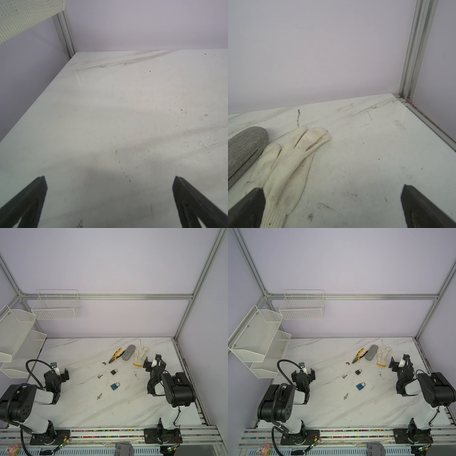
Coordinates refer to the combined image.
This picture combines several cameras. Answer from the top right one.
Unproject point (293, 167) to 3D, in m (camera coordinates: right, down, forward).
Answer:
(-0.075, 0.076, 0.216)

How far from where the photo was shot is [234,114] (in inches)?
14.35

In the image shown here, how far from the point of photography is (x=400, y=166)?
246mm

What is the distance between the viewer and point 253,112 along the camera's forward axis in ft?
1.21

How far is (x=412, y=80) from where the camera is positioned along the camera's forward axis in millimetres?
439

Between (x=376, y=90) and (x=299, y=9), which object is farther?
(x=376, y=90)

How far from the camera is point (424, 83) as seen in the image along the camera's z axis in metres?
0.41

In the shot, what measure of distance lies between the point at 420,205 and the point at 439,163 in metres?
0.21

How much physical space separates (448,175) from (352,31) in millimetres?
335

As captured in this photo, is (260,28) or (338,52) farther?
(338,52)

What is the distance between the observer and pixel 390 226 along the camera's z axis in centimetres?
18.0

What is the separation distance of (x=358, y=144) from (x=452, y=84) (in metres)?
0.24

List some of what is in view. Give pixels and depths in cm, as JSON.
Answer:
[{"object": "white glove", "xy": [288, 165], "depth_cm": 21.7}]

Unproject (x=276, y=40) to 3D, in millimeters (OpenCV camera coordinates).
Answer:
(-156, -163, 328)

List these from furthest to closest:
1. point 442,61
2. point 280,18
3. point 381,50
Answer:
1. point 381,50
2. point 442,61
3. point 280,18

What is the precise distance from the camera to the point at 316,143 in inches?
10.57

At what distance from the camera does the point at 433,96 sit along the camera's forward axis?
1.254 feet

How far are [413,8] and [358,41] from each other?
0.15 meters
